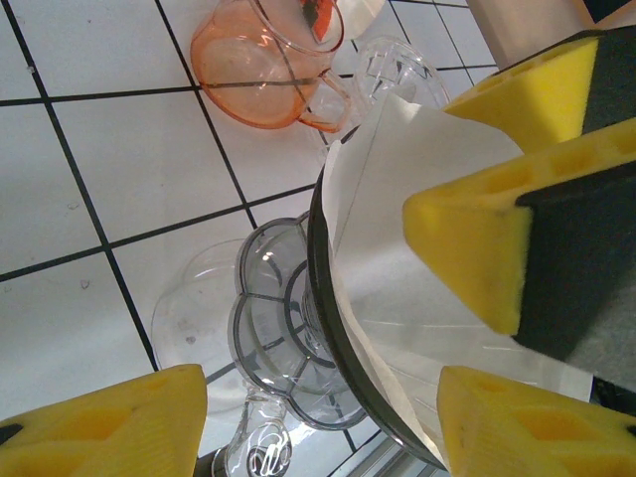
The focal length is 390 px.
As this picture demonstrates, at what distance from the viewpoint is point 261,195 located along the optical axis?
307 mm

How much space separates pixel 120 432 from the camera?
0.204ft

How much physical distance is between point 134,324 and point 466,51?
21.78 inches

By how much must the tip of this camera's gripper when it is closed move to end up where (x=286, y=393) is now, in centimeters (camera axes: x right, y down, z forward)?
(-1.3, 2.4, 5.6)

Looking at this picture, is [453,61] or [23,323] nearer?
[23,323]

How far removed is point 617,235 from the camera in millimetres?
68

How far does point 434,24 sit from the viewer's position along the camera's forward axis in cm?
52.6

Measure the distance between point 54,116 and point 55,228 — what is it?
0.073 metres

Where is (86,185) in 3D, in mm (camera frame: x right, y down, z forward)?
(-142, -34, 241)

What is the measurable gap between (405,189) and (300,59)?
29.6cm

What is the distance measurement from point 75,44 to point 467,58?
0.488 metres

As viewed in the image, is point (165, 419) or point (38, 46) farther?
point (38, 46)

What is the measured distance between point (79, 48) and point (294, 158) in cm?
17.0

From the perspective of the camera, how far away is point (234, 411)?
0.250 meters

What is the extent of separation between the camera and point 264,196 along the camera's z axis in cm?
30.8

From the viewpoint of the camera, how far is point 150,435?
0.066 meters

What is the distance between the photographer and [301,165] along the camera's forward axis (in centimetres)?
33.6

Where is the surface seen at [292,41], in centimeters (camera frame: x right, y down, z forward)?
(-2.2, -19.0, 37.2)

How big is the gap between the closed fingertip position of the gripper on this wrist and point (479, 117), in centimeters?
11.7

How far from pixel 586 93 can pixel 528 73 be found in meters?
0.022

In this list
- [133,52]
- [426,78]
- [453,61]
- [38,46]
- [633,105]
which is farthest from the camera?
[453,61]

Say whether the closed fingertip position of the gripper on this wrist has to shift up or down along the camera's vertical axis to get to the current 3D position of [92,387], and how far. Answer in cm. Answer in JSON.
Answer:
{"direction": "down", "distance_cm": 4.6}

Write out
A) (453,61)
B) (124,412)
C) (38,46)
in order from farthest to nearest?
(453,61), (38,46), (124,412)

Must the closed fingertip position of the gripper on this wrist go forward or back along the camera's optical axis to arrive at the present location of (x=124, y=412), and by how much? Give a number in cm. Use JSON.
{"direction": "back", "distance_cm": 2.4}

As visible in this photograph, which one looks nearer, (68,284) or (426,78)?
(68,284)

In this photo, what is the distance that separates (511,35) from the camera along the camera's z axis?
2.044 ft

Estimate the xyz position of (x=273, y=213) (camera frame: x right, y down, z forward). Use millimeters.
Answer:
(-33, -22, 308)
